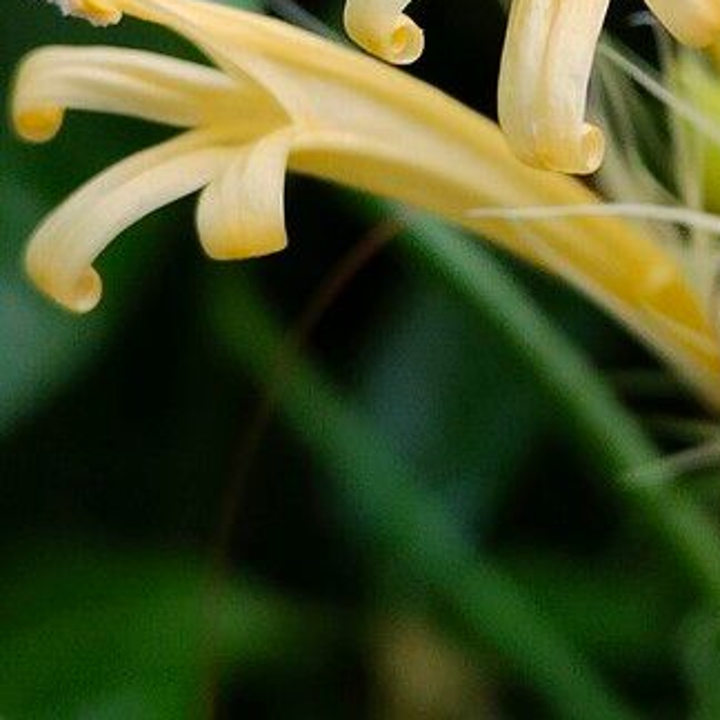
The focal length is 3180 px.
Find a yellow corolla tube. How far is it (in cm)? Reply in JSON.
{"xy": [318, 138], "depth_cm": 13.1}
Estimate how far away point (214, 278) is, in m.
0.182
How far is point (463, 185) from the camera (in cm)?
13.6
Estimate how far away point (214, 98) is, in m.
0.132
